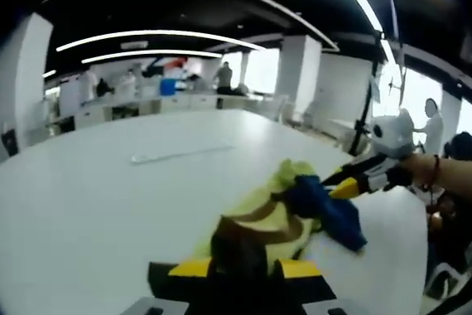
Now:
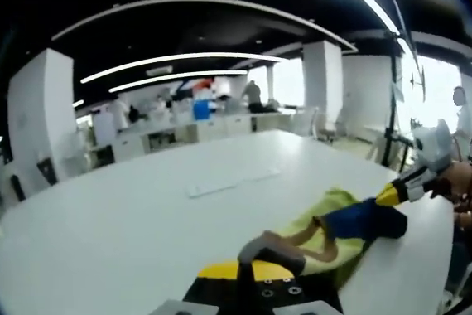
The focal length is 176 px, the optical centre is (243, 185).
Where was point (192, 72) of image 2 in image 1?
[167, 50]
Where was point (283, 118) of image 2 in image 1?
[250, 102]
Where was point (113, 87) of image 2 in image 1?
[87, 58]
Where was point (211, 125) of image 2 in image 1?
[175, 102]
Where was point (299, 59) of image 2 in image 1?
[277, 49]
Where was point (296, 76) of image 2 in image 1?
[270, 65]
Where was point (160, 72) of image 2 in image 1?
[134, 46]
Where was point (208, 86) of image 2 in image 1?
[180, 66]
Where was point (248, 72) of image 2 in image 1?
[222, 56]
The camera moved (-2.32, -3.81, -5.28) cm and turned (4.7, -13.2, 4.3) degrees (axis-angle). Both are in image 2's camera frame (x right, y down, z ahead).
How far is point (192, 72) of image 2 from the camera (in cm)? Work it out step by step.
Same point in image 1: (167, 50)
Lens distortion: too large to triangulate
Depth ≈ 542.2 cm
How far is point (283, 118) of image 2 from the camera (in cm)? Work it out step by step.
Same point in image 1: (250, 102)
Lens distortion: too large to triangulate
Depth ≈ 288.7 cm
